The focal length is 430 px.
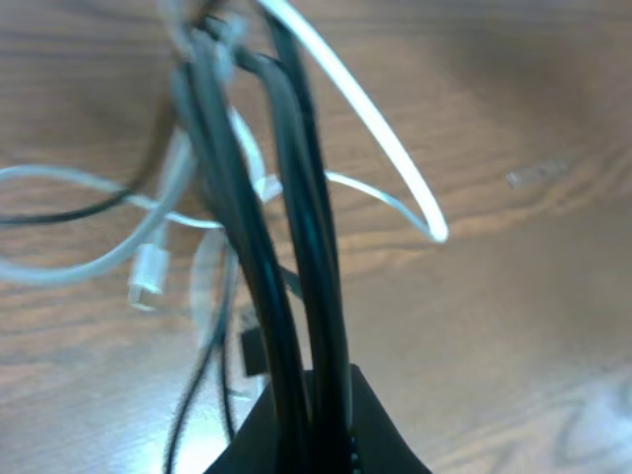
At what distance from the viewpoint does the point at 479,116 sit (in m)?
0.401

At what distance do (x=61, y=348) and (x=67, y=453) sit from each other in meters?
0.063

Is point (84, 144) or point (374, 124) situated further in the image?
point (374, 124)

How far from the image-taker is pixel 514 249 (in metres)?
0.395

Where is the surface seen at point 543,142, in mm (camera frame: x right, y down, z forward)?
(228, -94, 425)

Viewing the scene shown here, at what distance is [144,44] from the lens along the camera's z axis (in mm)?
303

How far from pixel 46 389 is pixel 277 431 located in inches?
9.99

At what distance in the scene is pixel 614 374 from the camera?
0.418 m

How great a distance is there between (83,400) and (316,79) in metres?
0.283

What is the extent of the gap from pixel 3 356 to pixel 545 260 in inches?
17.17

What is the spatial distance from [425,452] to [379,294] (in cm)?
13.1

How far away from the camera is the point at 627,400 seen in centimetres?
42.0

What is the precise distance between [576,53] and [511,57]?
3.79 inches

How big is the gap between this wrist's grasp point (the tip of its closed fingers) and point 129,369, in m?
0.220

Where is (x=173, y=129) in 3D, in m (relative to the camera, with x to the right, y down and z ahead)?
(-0.101, -0.076, 0.302)

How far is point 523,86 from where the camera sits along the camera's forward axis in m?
0.426

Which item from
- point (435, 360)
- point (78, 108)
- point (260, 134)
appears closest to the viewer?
point (78, 108)

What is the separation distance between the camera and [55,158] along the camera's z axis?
0.899 ft

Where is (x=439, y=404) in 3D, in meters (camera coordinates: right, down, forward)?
(0.101, 0.137, 0.347)

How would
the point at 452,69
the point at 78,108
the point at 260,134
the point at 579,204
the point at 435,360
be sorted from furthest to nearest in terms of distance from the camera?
the point at 579,204, the point at 452,69, the point at 435,360, the point at 260,134, the point at 78,108

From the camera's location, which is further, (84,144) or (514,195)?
(514,195)

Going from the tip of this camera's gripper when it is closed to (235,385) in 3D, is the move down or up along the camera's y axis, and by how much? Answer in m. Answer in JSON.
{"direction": "down", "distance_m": 0.068}

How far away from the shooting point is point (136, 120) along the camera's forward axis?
29.4 cm

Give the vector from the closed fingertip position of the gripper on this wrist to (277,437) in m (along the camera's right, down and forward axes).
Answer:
(-0.006, -0.004, -0.031)

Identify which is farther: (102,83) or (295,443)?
(102,83)

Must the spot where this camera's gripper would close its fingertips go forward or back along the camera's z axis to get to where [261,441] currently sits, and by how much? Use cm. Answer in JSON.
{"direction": "back", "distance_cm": 3.3}

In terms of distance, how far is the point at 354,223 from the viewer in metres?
0.341
